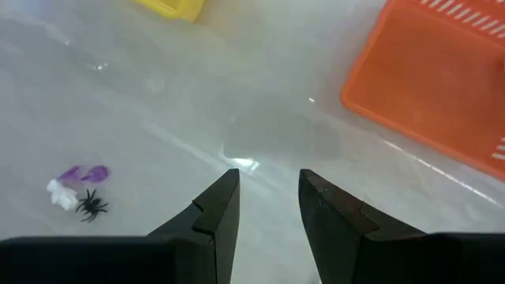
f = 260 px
<question>With x growing to the right, is centre_x minus the orange basket at 424,85's x greater than zero?</question>
<answer>no</answer>
<question>Would tapping the orange basket at 424,85 from the left move it closer to the middle of the image?</question>
<answer>no</answer>
